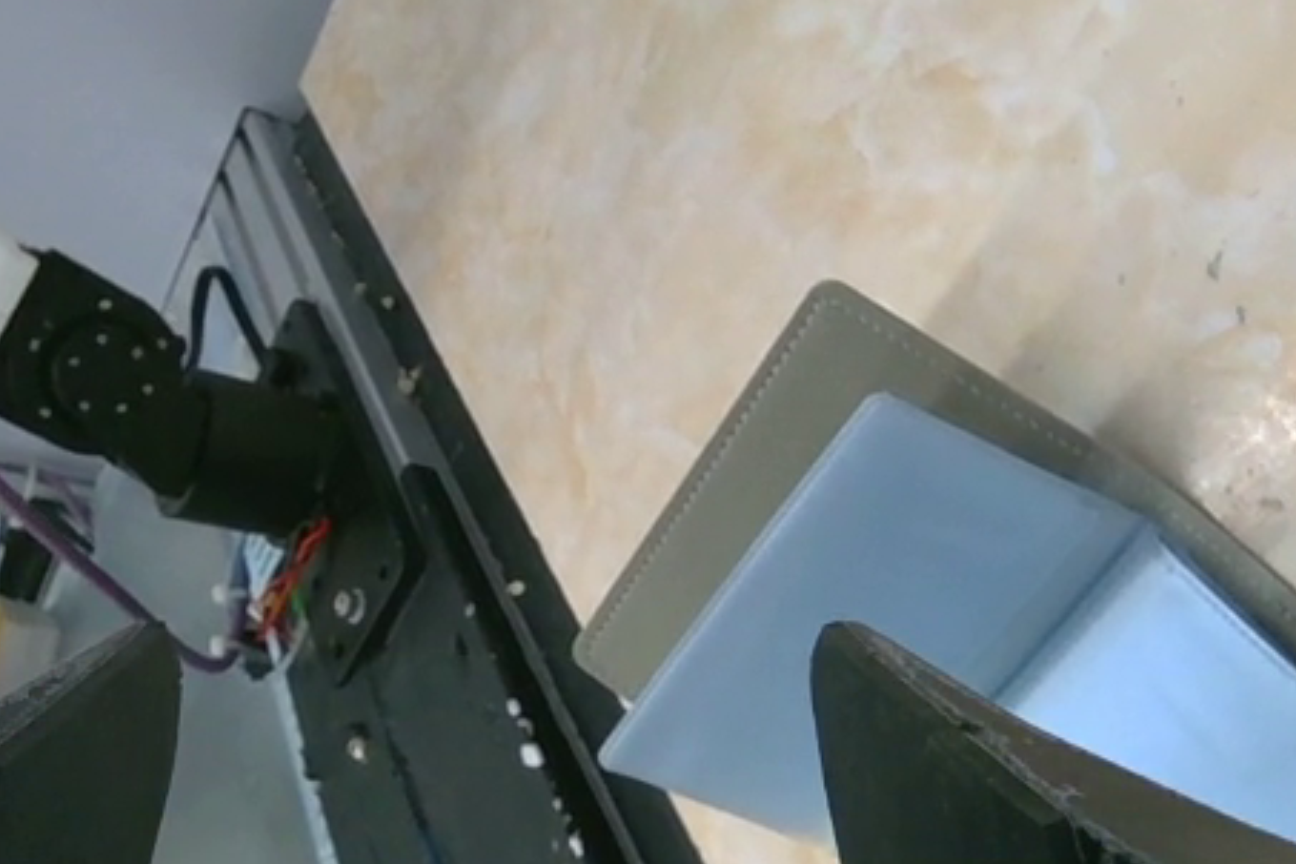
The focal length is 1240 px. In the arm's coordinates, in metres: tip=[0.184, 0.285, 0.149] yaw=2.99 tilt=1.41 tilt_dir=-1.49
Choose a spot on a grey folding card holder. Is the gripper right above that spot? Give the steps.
Grey folding card holder: pixel (851, 353)
Going straight down, the gripper lands at: (1122, 774)
Offset right in the picture ≈ -0.011 m
Offset up in the picture ≈ 0.076 m
Picture right, in the arm's axes = (cos(yaw), sin(yaw)) = (cos(2.99), sin(2.99)) = (-0.989, 0.151)
Picture up, in the arm's axes = (-sin(yaw), cos(yaw)) = (-0.151, -0.989)
Move = offset right × picture right + offset up × picture up = -0.011 × (-0.989, 0.151) + 0.076 × (-0.151, -0.989) = (-0.001, -0.077) m
Goal = tip + move = (0.184, 0.285) + (-0.001, -0.077) = (0.183, 0.208) m
Length of the move = √((-0.001)² + (-0.077)²) = 0.077 m
Lined up (within 0.02 m)? 0.077 ≥ 0.02, so no
